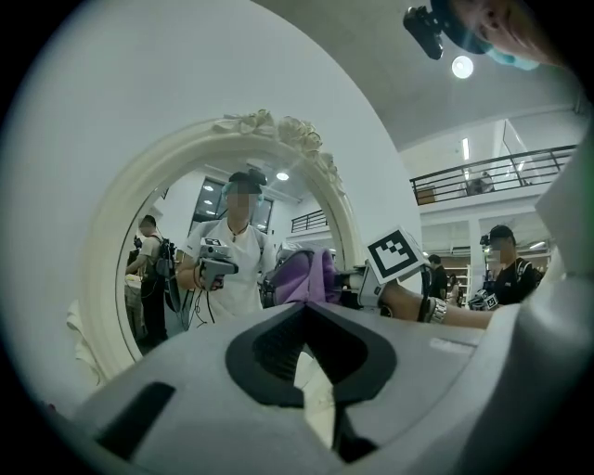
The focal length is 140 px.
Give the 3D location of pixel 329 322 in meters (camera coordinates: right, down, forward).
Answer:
(0.017, 0.055, 0.079)

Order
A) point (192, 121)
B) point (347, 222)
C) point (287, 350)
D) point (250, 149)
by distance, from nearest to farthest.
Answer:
1. point (287, 350)
2. point (192, 121)
3. point (250, 149)
4. point (347, 222)

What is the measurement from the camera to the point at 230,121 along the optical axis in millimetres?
178

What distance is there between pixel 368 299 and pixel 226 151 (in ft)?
1.060

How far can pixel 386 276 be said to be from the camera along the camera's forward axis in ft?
0.534

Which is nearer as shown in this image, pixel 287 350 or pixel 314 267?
pixel 287 350

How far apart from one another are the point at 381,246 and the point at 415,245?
0.045 m

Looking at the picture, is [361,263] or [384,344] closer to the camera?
[384,344]

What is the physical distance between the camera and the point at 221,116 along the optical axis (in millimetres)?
172

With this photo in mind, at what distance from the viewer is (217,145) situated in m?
0.182

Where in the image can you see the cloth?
(301, 276)

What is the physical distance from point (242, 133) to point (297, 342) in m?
0.289

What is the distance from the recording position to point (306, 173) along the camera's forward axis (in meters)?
0.307

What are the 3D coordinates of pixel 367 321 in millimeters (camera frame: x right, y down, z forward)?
(40, 52, 72)

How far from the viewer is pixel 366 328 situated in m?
0.064

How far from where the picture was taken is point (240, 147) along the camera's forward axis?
8.44 inches

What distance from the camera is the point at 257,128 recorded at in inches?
8.06

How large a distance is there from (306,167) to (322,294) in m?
0.261
